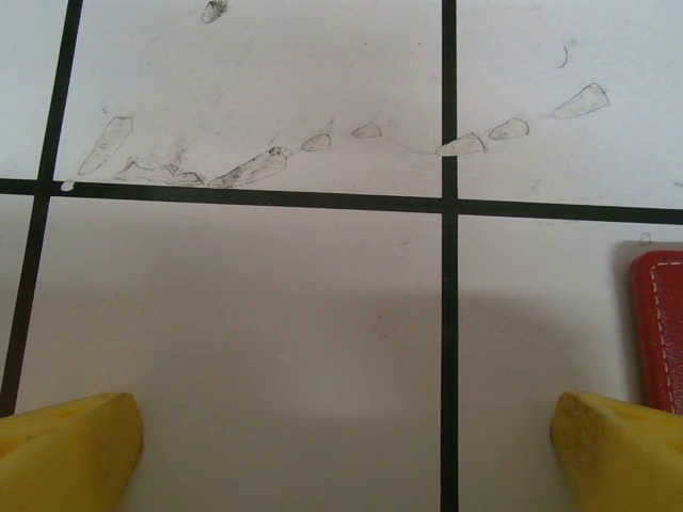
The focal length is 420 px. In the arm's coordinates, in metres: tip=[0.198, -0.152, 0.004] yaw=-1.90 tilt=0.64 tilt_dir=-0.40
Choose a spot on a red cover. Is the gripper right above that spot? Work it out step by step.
Red cover: at (657, 269)
Spot straight below the gripper: (345, 411)
Offset right in the image ~ 0.073 m
Offset up in the image ~ 0.031 m
Image right, in the arm's axes = (cos(yaw), sin(yaw)) = (cos(-1.90), sin(-1.90)) = (-0.323, -0.946)
Image up, in the arm's axes = (-sin(yaw), cos(yaw)) = (0.946, -0.323)
Move = offset right * image right + offset up * image up = 0.073 * (-0.323, -0.946) + 0.031 * (0.946, -0.323) = (0.006, -0.079) m
New position = tip + move = (0.198, -0.152) + (0.006, -0.079) = (0.204, -0.231) m
Distance to move = sqrt(0.006**2 + (-0.079)**2) = 0.079 m
Lined up (within 0.02 m)? 0.079 >= 0.02, so no
